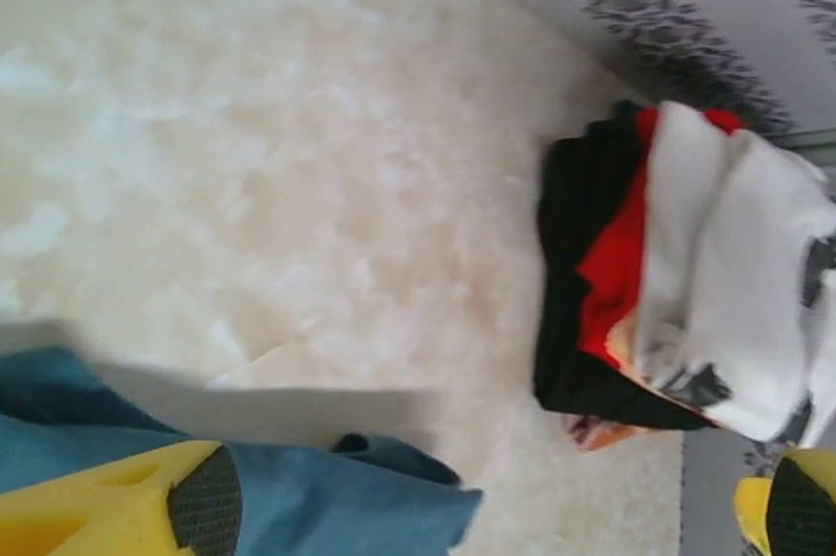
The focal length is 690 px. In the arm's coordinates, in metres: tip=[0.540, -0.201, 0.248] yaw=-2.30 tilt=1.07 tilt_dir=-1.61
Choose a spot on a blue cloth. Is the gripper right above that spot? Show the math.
Blue cloth: at (352, 530)
Where the gripper would land: left of the picture
Gap right in the picture ~ 0.143 m
Gap up in the picture ~ -0.071 m
Picture right, in the arm's axes = (cos(yaw), sin(yaw)) = (cos(-2.30), sin(-2.30)) = (-0.666, -0.746)
Picture up, in the arm's axes = (-sin(yaw), cos(yaw)) = (0.746, -0.666)
Move = gap right * picture right + gap up * picture up = 0.143 * (-0.666, -0.746) + (-0.071) * (0.746, -0.666) = (-0.148, -0.059) m
New position = tip + move = (0.540, -0.201) + (-0.148, -0.059) = (0.392, -0.260) m
Length of the move = sqrt((-0.148)**2 + (-0.059)**2) = 0.159 m
Lined up (within 0.02 m)? 0.159 >= 0.02, so no
